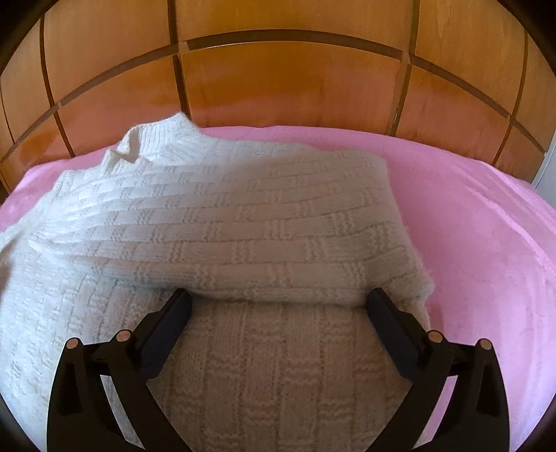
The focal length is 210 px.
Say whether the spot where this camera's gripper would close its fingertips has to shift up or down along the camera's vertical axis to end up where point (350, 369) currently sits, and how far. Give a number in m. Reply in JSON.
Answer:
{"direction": "down", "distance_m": 0.031}

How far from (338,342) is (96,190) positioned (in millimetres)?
277

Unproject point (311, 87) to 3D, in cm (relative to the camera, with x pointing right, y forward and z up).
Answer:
(5.5, 28.3, 23.2)

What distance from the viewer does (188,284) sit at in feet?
0.363

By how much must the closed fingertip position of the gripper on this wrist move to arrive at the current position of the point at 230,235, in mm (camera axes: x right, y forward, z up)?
(-30, 4, 35)

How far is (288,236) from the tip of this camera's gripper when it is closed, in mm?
35

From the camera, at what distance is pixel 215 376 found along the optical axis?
0.274ft

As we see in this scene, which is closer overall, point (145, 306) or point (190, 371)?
point (190, 371)

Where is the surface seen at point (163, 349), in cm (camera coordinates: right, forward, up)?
(-4.9, 7.4, -5.1)

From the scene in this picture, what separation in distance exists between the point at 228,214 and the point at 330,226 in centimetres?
7.0

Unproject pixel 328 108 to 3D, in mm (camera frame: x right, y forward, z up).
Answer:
(87, 308, 209)

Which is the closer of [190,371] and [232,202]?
[190,371]

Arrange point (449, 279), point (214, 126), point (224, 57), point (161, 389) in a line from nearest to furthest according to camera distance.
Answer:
1. point (161, 389)
2. point (449, 279)
3. point (224, 57)
4. point (214, 126)

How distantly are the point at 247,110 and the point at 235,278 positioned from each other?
1.017ft

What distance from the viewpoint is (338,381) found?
0.082m

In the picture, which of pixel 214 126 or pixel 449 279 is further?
pixel 214 126

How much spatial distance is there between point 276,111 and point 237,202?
0.806 feet

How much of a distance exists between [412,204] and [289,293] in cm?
17.8

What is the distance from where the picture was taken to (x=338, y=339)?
0.317ft

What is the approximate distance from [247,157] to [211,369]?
0.182 meters

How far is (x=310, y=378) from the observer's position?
84 mm

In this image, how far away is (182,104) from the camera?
0.985 ft

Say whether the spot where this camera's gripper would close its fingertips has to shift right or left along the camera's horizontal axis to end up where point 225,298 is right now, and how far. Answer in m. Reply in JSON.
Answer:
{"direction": "left", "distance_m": 0.029}

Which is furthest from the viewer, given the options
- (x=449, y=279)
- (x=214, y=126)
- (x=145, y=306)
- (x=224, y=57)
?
(x=214, y=126)

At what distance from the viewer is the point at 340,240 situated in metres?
0.127

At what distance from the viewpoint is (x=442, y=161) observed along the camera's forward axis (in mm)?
279

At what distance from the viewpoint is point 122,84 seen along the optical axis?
0.799 feet
